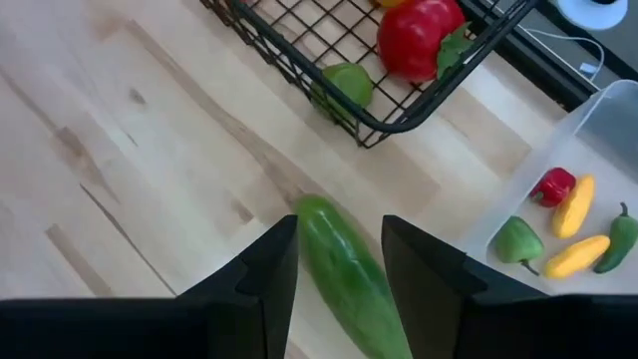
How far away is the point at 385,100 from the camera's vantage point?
297mm

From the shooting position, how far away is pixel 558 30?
30.3 centimetres

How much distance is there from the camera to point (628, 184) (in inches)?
11.23

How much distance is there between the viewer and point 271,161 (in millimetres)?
282

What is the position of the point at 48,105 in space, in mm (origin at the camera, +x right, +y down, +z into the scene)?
(-240, -64, 287)

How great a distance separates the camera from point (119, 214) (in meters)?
0.267

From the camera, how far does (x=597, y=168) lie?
28.7cm

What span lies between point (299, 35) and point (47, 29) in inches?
9.41

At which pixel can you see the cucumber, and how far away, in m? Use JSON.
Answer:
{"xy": [344, 274], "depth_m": 0.226}

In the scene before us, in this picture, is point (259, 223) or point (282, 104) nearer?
point (259, 223)

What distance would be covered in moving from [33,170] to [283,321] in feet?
1.003

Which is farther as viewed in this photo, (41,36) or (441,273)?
(41,36)

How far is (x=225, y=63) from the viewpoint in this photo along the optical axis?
302mm

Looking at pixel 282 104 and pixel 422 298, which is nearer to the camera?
pixel 422 298

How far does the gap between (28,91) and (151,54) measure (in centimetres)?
11.2

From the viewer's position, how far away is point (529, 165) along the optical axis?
277mm

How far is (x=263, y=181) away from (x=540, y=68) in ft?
0.892

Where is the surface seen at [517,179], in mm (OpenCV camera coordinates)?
(174, 3, 278)

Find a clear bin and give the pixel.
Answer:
[598, 131]
